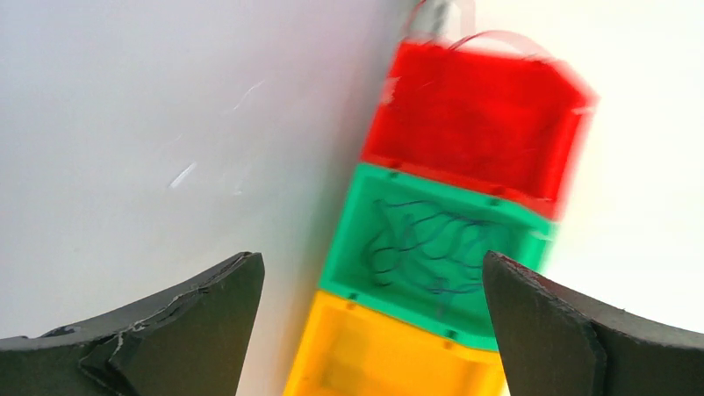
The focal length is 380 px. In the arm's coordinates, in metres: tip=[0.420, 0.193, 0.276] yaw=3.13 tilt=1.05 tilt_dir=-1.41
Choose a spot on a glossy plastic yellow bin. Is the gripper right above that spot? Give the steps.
Glossy plastic yellow bin: pixel (379, 372)
Spot straight below the gripper: (447, 268)
Gap right in the picture ≈ -0.074 m
Gap up in the picture ≈ -0.107 m
Picture right, in the arm's axes = (cos(yaw), sin(yaw)) = (cos(3.13), sin(3.13)) = (-1.000, 0.012)
Picture up, in the arm's axes = (-sin(yaw), cos(yaw)) = (-0.012, -1.000)
Move = gap right * picture right + gap up * picture up = -0.074 * (-1.000, 0.012) + (-0.107) * (-0.012, -1.000) = (0.075, 0.106) m
Goal = tip + move = (0.420, 0.193) + (0.075, 0.106) = (0.495, 0.299) m
Distance to move = sqrt(0.075^2 + 0.106^2) = 0.130 m
Lined up (within 0.02 m)? 0.130 >= 0.02, so no
